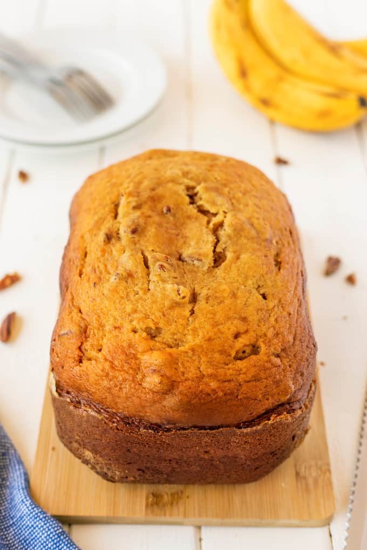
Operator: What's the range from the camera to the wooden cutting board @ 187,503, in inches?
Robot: 20.4 inches.
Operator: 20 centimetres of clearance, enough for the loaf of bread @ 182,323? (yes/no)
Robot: Yes.
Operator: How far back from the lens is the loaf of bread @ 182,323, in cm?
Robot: 49.1 centimetres.
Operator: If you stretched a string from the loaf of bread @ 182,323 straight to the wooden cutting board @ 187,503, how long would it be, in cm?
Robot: 9.8 centimetres.
